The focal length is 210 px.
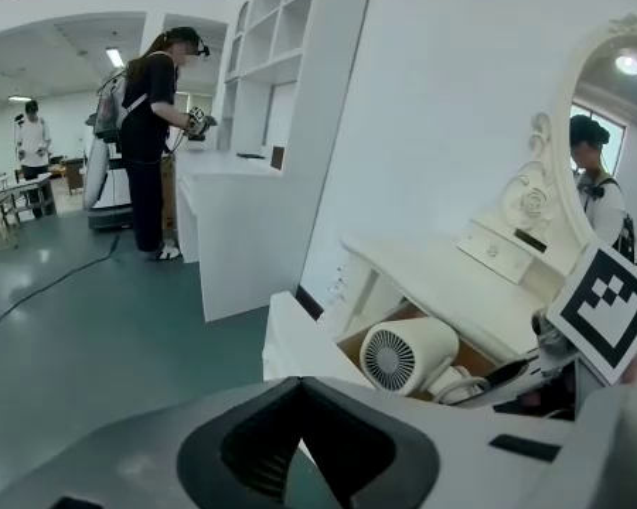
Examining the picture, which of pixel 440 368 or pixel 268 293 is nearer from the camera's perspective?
pixel 440 368

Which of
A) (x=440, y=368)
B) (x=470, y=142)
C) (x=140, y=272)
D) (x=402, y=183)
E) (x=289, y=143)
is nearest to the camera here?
(x=440, y=368)

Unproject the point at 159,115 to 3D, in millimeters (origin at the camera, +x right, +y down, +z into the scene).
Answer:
(-805, -758, 848)

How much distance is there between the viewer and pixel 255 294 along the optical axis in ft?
3.630

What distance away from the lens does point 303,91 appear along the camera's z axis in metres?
0.735

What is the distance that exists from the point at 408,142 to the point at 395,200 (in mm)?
210

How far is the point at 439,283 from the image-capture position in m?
0.307

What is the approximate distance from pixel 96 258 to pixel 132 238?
0.364m

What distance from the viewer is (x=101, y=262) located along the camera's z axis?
108.6cm

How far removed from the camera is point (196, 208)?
70.6 centimetres

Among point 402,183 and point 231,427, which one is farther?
point 402,183

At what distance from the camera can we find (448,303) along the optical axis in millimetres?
262

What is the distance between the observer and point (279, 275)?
114.9cm

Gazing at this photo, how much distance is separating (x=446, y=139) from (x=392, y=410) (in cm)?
77.5

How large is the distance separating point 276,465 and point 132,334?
3.779 ft

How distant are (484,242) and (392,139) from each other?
1.655ft

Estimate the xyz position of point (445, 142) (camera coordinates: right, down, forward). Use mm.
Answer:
(403, -358, 602)

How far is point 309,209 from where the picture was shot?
1055 mm

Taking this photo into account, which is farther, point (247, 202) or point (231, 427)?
point (247, 202)

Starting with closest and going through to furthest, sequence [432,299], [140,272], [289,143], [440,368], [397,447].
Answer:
[397,447], [440,368], [432,299], [289,143], [140,272]

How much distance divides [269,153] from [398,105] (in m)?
0.849

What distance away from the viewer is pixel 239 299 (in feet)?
3.448

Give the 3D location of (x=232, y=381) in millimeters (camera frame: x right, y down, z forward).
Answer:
(-351, 530, 758)
